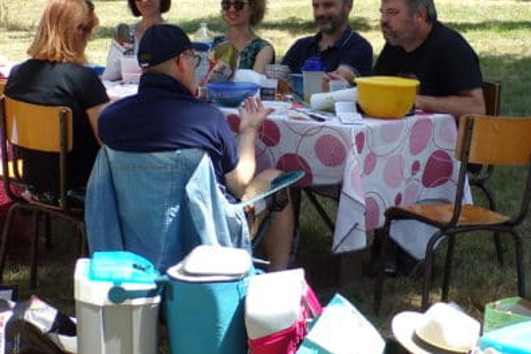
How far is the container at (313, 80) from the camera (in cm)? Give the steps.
Edge pixels: (309, 57), (311, 97)
Actual span ≈ 16.7 cm
Span in the image = √((311 − 309)² + (97 − 57)²) = 40 px
Focal length ≈ 1330 px
Depth = focal length × actual span ÷ span in the image = 1330 × 16.7 ÷ 40 = 555.3 cm
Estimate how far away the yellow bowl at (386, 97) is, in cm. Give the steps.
Edge pixels: (356, 97), (417, 97)
Actual span ≈ 25.1 cm
Span in the image = 417 − 356 = 61 px
Depth = focal length × actual span ÷ span in the image = 1330 × 25.1 ÷ 61 = 547.3 cm
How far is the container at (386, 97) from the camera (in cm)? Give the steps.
Edge pixels: (356, 97), (417, 97)
Actual span ≈ 25.1 cm
Span in the image = 417 − 356 = 61 px
Depth = focal length × actual span ÷ span in the image = 1330 × 25.1 ÷ 61 = 547.3 cm
